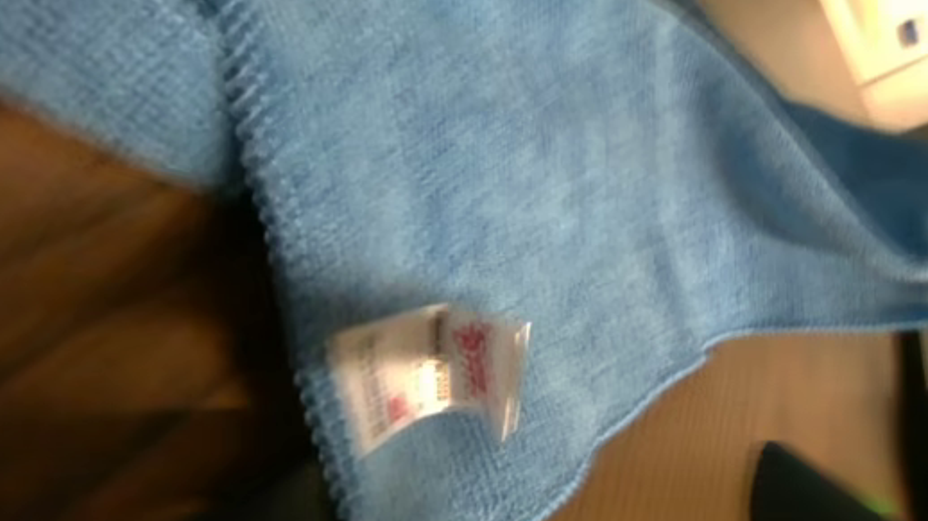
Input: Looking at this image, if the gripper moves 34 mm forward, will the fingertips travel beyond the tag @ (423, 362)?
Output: yes
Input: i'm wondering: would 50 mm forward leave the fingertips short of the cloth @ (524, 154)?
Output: yes
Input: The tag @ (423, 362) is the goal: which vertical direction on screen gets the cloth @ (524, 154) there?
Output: down
